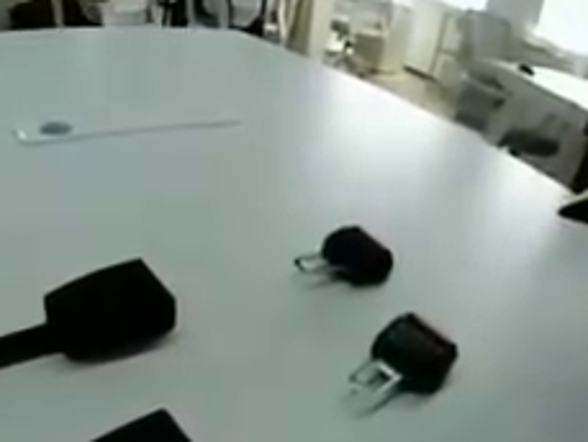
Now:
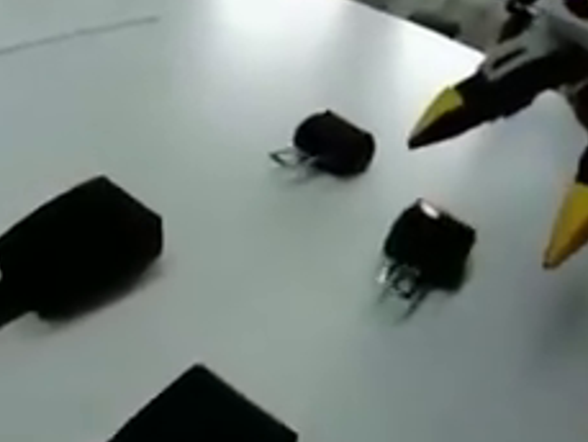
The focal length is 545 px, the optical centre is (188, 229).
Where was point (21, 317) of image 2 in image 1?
[53, 354]
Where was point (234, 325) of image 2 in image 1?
[219, 391]
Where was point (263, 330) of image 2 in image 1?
[241, 400]
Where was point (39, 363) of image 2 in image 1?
[61, 390]
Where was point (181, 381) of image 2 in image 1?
[146, 418]
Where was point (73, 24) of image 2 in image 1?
[162, 117]
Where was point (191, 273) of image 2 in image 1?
[201, 346]
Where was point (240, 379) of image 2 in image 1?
[209, 432]
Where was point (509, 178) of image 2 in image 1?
[528, 302]
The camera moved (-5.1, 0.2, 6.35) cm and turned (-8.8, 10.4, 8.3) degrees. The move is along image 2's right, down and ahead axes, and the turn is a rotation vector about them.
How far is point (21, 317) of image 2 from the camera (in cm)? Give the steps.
Match in image 1: (53, 354)
Lens distortion: too large to triangulate
Depth ~ 24.3 cm
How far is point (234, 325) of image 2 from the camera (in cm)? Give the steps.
Match in image 1: (219, 391)
Lens distortion: too large to triangulate
Depth ~ 25.8 cm
